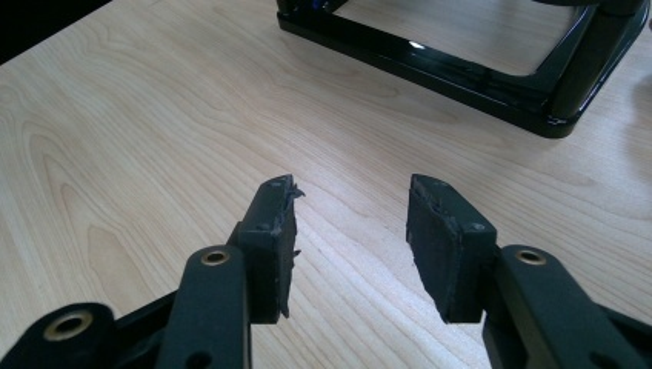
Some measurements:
Q: what depth is pixel [259, 291] at
Use inches. Round it. Format: JSON
A: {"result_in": 3}
Q: Of pixel [65, 160] and pixel [88, 216], which has the smaller depth? Format: JSON
A: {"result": "pixel [88, 216]"}
Q: Which is the more faraway one, pixel [343, 96] or pixel [285, 194]? Format: JSON
A: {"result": "pixel [343, 96]"}
Q: What distance is pixel [49, 245] from the camera at? Use inches. Round it. Format: JSON
A: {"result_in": 9}
Q: Could you work out the distance between pixel [49, 245] and pixel [285, 194]? Use inches. Round it. Format: JSON
A: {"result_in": 9}
Q: I need the actual distance from pixel [520, 209] to pixel [343, 96], not the on-screen one. Use inches. Round it. Format: JSON
A: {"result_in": 6}
Q: Distance between pixel [65, 160] and pixel [88, 216] please
Use inches. Round it. Format: JSON
A: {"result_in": 3}
Q: what depth is pixel [520, 209] at
Use inches. Round it. Format: JSON
A: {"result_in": 7}
